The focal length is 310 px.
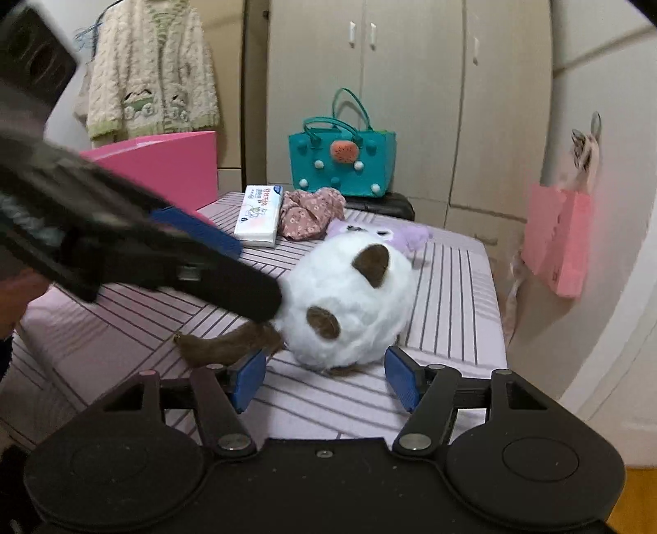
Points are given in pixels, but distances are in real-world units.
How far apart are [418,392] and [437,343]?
99mm

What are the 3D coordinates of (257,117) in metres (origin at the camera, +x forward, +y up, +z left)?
(1.007, 0.627, 0.251)

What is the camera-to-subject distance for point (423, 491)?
0.045 m

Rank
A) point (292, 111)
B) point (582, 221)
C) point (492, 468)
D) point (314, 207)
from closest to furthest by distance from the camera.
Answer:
point (492, 468), point (314, 207), point (582, 221), point (292, 111)

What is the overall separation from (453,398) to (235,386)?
0.074 meters

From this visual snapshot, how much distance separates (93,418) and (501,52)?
3.943ft

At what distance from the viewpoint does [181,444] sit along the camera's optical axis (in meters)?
0.056

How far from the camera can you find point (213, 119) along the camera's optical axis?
101.2cm

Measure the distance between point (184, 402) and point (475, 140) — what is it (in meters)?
1.085

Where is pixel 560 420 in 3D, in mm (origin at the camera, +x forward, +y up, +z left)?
(55, -35, -61)

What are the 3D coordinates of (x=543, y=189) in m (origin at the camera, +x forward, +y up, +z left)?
(0.695, 0.278, -0.639)

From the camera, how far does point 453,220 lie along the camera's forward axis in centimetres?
102.3

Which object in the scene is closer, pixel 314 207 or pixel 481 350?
pixel 481 350

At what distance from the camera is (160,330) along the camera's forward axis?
0.605 feet

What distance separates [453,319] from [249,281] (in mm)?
168

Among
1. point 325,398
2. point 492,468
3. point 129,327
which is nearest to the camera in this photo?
point 492,468

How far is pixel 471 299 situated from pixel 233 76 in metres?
1.262

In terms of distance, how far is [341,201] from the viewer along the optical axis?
1.063 feet

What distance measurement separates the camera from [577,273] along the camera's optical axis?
1.763 ft

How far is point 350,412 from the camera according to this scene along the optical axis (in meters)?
0.143

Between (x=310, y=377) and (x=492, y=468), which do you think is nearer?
(x=492, y=468)

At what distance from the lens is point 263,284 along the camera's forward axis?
0.103 m
